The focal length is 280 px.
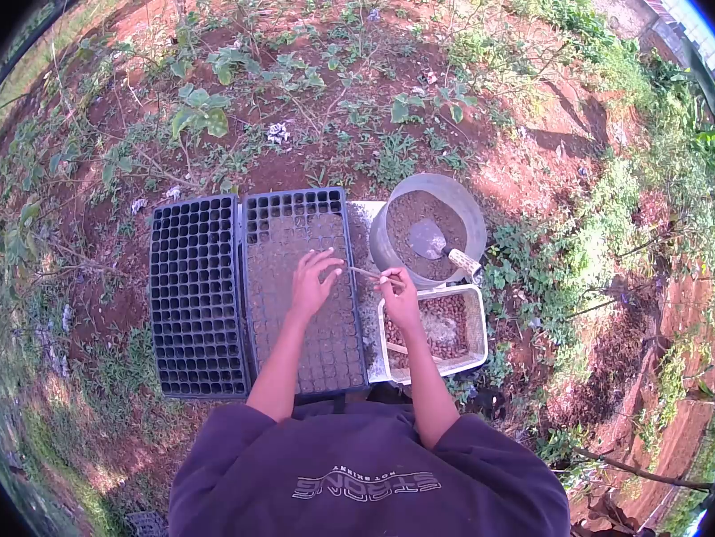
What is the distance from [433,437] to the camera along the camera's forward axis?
1.235 feet

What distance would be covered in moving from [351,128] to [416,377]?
1618 mm

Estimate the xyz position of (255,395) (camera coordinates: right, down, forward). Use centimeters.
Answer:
(-16.1, 19.8, 37.5)

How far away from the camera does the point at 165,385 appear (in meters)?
0.558

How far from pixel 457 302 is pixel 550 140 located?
98.34 inches

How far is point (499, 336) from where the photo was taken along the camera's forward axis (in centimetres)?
140.1

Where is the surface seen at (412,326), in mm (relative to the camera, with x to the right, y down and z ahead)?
(102, 108, 491)

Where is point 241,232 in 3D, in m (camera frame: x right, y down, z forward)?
(-0.304, -0.094, 0.672)

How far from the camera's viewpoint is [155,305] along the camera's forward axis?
590mm

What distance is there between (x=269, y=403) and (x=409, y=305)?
303mm

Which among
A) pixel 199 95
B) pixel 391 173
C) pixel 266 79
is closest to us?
pixel 199 95

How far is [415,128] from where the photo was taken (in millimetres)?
1632

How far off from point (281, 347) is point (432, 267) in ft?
1.276

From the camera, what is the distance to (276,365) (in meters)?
0.415

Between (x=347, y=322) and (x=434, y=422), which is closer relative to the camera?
(x=434, y=422)

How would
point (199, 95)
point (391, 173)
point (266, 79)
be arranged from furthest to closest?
point (391, 173) → point (266, 79) → point (199, 95)

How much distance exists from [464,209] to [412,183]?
0.148 m

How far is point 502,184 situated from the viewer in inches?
70.46

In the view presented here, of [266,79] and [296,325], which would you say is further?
[266,79]

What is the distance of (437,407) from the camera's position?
401mm

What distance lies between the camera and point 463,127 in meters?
1.757

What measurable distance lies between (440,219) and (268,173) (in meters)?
1.159

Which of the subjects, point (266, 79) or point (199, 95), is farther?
point (266, 79)
